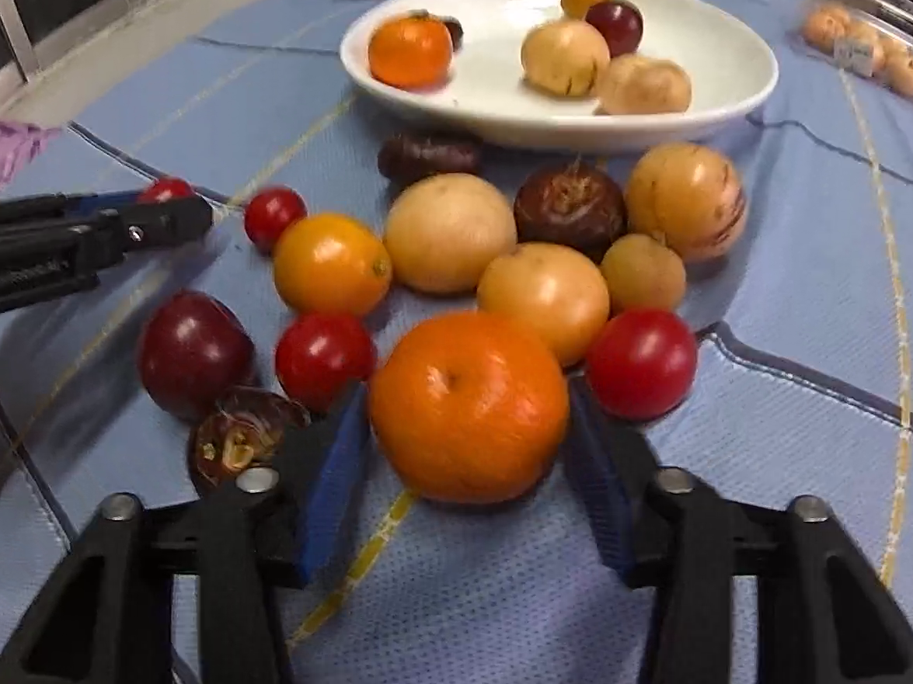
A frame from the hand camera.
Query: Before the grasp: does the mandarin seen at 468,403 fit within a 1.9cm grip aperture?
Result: no
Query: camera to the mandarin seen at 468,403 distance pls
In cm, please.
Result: 9.7cm
